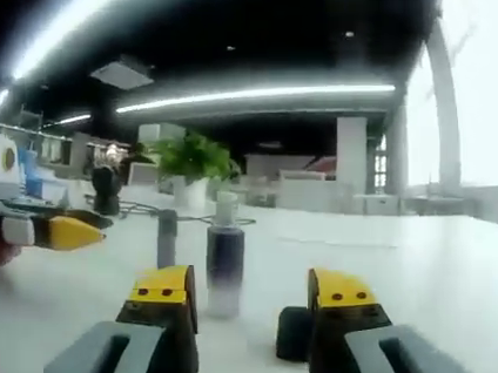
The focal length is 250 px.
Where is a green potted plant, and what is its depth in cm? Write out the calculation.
Position in the image: (192, 160)
Edge pixels: (171, 179), (227, 149)
Apparent span = √((227 - 171)² + (179 - 149)²) = 64 px
Physical span ≈ 25.8 cm
Depth = focal length × physical span / apparent span = 250 × 25.8 / 64 = 100.8 cm
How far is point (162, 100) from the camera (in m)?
4.38
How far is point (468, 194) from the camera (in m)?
1.45
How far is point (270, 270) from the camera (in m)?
0.35
